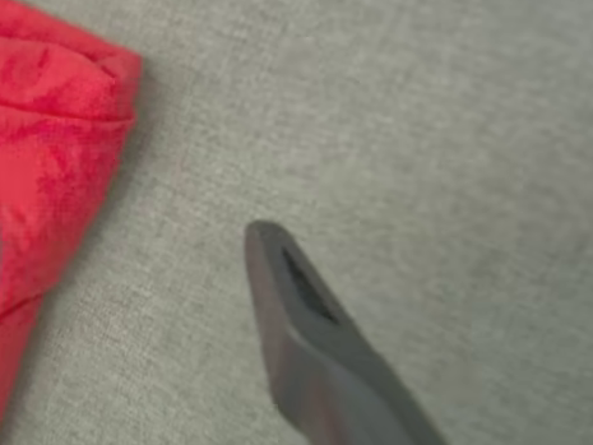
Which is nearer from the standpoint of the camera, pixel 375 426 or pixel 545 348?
pixel 375 426

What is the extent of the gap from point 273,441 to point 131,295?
5.7 cm

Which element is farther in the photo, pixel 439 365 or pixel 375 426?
pixel 439 365

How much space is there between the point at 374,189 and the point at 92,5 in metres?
0.10

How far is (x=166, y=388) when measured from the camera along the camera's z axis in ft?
0.60

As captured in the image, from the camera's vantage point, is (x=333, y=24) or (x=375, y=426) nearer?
(x=375, y=426)

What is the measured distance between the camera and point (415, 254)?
178 mm

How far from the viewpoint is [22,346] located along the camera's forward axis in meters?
0.18

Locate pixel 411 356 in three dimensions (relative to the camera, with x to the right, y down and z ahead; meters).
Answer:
(0.028, 0.034, 0.178)

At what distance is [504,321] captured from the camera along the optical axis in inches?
6.93

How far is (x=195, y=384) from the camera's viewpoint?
183 millimetres

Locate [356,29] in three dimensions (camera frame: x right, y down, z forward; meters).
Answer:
(0.015, -0.053, 0.181)

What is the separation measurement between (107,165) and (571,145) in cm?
11.8

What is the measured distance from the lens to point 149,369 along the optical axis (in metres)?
0.18

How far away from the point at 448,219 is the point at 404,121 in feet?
0.09

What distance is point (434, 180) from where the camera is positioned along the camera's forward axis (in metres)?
0.18

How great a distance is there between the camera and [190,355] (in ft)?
0.60

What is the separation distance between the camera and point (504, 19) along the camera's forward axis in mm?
178

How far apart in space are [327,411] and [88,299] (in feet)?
0.41

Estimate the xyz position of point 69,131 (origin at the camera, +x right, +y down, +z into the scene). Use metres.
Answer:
(-0.062, -0.026, 0.167)
